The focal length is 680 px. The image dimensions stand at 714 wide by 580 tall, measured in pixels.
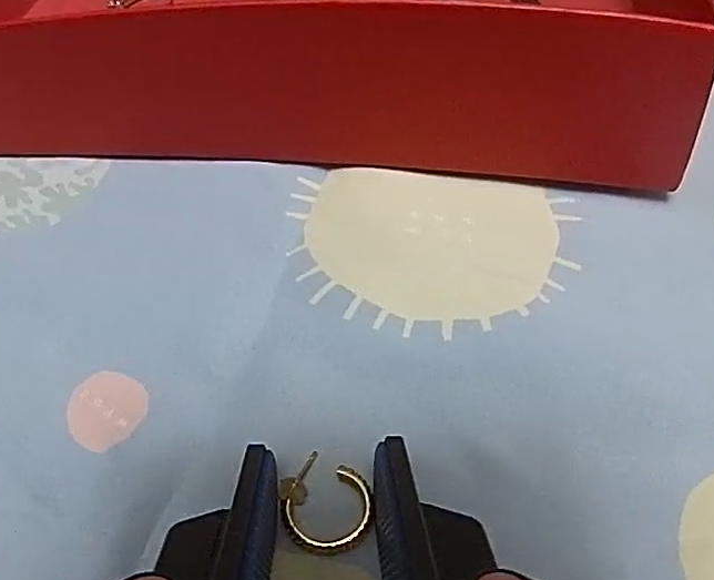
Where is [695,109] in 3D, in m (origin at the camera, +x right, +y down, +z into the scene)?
(0.074, -0.039, 0.132)

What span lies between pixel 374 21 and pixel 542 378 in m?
0.080

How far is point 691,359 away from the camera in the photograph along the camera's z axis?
0.134 metres

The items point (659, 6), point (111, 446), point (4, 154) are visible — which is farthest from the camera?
point (4, 154)

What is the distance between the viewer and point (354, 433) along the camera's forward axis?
132 millimetres

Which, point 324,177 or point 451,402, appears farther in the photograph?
point 324,177

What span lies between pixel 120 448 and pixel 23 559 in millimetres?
32

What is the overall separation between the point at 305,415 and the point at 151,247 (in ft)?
0.200

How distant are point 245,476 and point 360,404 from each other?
0.034 meters

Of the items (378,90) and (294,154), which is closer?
(378,90)

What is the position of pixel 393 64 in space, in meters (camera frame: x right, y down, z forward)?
(0.008, -0.048, 0.141)

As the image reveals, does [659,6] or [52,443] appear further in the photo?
[659,6]

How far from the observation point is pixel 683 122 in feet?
0.446

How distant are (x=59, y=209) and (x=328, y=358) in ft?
0.296

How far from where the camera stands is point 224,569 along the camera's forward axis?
84mm

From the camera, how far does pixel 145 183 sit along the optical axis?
17.7 cm

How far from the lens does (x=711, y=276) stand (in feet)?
0.476

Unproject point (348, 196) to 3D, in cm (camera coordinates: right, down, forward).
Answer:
(-0.2, -2.3, 16.7)

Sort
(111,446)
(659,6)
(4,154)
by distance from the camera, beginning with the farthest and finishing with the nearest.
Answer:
(4,154), (659,6), (111,446)

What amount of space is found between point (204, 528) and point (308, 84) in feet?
0.327

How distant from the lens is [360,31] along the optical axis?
135mm

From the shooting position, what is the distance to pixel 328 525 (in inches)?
4.78

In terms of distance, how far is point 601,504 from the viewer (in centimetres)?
11.9
